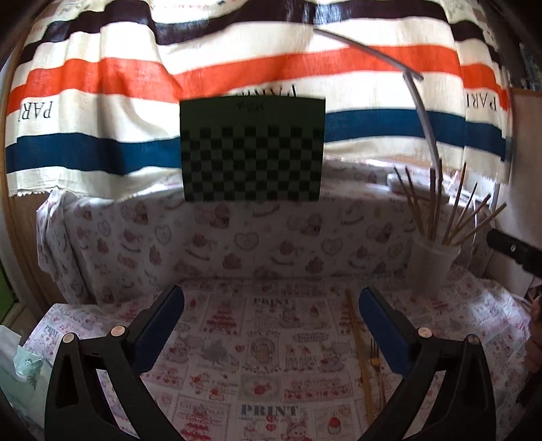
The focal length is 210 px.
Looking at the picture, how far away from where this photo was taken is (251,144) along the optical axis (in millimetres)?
225

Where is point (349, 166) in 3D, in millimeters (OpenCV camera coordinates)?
(156, -118, 377)

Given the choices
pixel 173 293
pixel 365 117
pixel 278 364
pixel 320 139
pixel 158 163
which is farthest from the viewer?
pixel 365 117

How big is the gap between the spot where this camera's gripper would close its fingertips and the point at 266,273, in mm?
201

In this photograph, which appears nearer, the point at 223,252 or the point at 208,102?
the point at 208,102

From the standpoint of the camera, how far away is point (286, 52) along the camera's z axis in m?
0.278

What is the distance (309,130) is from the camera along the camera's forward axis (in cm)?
22.1

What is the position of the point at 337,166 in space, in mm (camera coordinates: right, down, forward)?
(131, -116, 376)

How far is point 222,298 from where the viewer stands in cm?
29.1

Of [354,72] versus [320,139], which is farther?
[354,72]

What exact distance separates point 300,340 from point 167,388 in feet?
0.542

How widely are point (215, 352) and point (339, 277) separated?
233mm

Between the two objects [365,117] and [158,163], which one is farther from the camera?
[365,117]

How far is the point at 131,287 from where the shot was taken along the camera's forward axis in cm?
33.2

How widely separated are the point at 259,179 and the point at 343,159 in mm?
217

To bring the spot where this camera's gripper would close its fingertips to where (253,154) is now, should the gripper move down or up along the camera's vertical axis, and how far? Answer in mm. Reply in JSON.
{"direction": "up", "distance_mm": 118}

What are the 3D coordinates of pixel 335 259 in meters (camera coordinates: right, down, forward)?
(0.107, 0.053, 0.326)

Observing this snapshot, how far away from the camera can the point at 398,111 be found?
0.315 meters

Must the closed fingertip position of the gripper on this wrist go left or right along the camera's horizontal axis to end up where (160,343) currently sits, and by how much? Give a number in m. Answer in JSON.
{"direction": "left", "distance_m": 0.048}

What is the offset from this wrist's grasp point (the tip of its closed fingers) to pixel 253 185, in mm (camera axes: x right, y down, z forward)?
(-19, -85, 117)

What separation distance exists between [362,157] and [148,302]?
0.476 metres

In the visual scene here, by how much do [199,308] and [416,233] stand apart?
0.359 metres

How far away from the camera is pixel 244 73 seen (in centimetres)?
26.9

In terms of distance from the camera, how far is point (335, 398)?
147 millimetres

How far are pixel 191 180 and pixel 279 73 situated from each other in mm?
273

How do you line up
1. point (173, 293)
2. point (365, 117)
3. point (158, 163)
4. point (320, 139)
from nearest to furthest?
point (173, 293)
point (320, 139)
point (158, 163)
point (365, 117)

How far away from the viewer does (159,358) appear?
0.181 m
